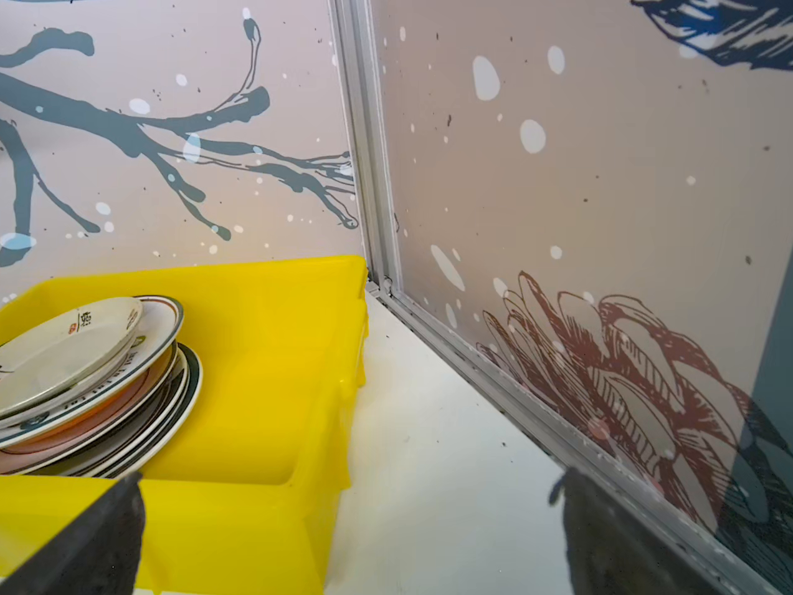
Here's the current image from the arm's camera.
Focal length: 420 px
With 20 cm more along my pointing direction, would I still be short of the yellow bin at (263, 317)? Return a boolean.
true

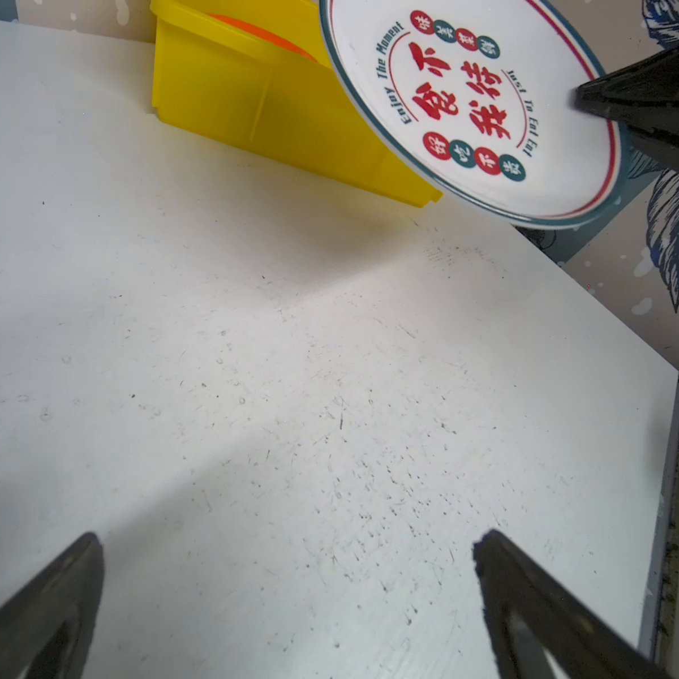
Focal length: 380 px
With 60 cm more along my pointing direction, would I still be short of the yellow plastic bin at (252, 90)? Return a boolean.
false

